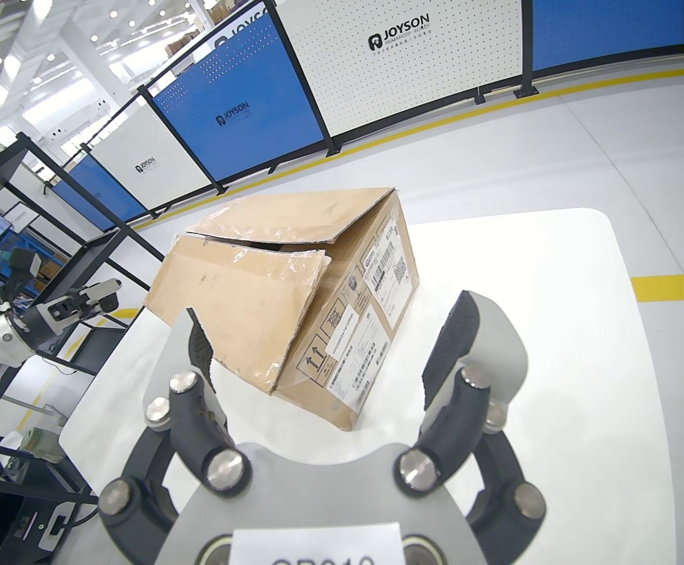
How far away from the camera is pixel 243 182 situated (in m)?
2.69

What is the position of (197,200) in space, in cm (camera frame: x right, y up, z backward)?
(-162.0, 95.8, -295.5)

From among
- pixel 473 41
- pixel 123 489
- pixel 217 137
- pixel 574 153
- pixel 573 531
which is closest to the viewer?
pixel 123 489

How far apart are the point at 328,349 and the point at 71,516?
1748 millimetres

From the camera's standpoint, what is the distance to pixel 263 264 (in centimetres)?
25.7

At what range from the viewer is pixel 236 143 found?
2.36 meters

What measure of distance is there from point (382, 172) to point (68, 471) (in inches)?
77.34

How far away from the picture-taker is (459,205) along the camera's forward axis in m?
1.19

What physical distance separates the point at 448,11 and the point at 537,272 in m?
2.08

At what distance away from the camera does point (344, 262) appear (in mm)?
240

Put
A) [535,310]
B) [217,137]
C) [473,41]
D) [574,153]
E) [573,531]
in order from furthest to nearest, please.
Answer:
[217,137] → [473,41] → [574,153] → [535,310] → [573,531]

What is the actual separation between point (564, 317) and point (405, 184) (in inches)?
52.69

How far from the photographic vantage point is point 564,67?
1485mm

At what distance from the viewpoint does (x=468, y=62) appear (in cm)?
162.8

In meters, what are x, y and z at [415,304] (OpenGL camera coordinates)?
(0.113, -0.032, -0.363)

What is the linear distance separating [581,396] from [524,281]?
140 millimetres

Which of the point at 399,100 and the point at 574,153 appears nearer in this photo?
the point at 574,153

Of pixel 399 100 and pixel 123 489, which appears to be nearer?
pixel 123 489

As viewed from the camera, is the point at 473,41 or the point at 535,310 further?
the point at 473,41

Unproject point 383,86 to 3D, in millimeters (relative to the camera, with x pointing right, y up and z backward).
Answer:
(361, 1474, -1842)

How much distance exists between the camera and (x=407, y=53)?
1.66m

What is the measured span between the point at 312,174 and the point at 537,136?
151.2 centimetres

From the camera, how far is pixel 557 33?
4.474 ft
